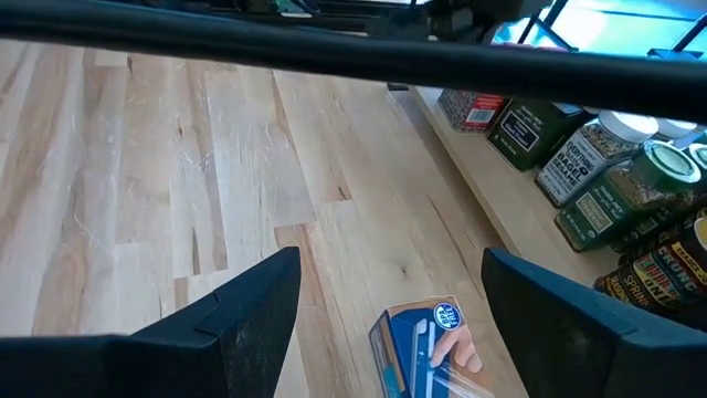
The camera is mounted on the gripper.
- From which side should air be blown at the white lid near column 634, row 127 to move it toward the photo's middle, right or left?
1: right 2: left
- 1
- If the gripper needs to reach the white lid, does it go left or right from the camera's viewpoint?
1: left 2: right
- 2
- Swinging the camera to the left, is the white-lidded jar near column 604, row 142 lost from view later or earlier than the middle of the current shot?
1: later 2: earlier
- 2
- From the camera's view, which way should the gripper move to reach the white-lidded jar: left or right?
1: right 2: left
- 1
